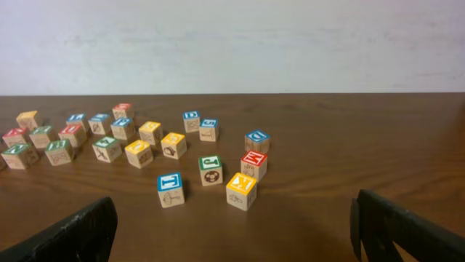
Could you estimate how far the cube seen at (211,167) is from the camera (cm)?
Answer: Approx. 32.9 cm.
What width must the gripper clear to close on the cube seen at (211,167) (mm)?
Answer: Approx. 30 mm.
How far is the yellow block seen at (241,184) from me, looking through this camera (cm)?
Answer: Approx. 29.8 cm.
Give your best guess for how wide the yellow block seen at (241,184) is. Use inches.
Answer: Approx. 1.2 in.
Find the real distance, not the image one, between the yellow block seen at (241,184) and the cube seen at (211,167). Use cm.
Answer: Approx. 5.4 cm.
